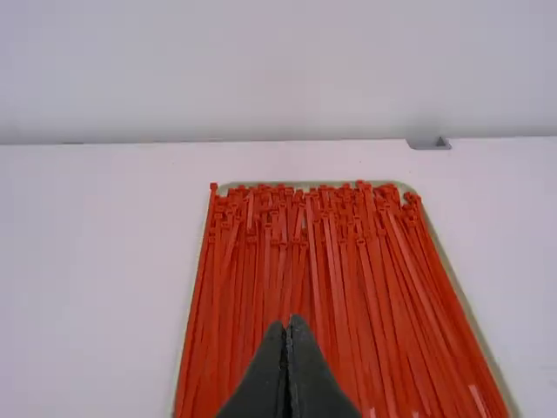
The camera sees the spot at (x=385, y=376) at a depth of 0.27 m.
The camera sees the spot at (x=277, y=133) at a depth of 0.55 m.
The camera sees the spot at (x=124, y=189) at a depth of 0.45 m.
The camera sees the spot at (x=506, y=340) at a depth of 0.30 m.
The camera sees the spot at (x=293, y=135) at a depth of 0.56 m.
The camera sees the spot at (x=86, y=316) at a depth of 0.31 m.
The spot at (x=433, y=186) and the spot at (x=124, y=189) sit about 0.41 m from each other.
